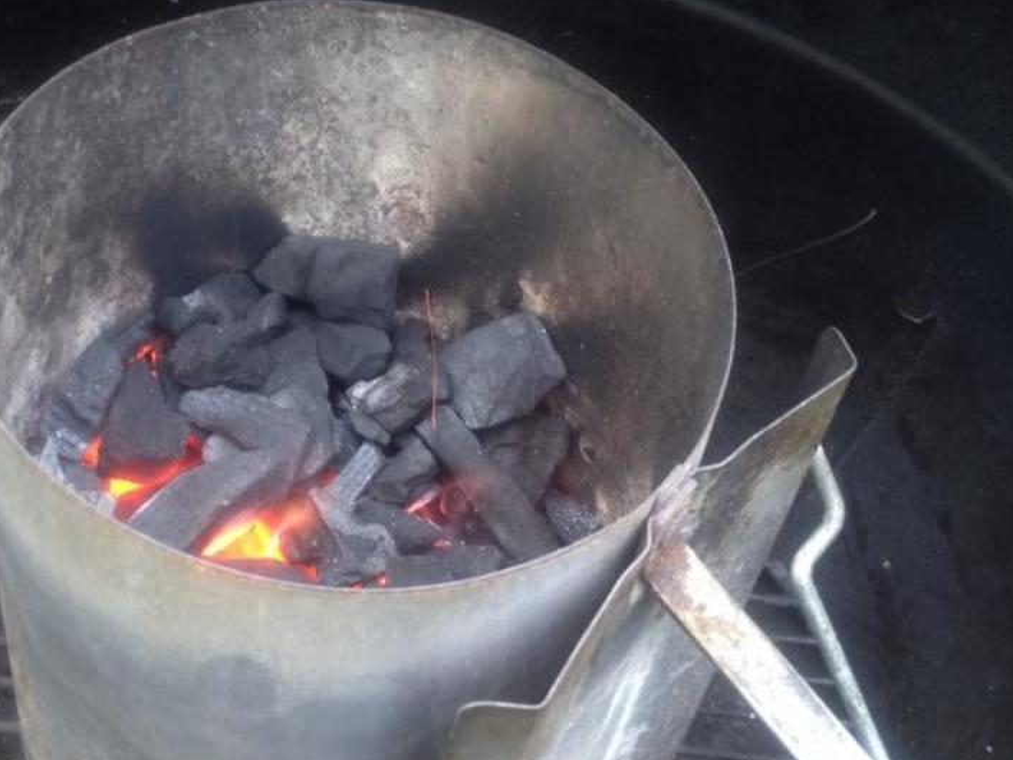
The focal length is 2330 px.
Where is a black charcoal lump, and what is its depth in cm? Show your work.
Location: (487, 489)
Opposite edges: (434, 420), (540, 553)
Size in the image = √((540 − 434)² + (553 − 420)²) = 170 px
Real size ≈ 4.4 cm
Distance = focal length × real size ÷ size in the image = 2330 × 4.4 ÷ 170 = 60.3 cm
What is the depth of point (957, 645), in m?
0.670
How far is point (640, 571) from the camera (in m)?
0.479
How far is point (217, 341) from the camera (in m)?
0.624
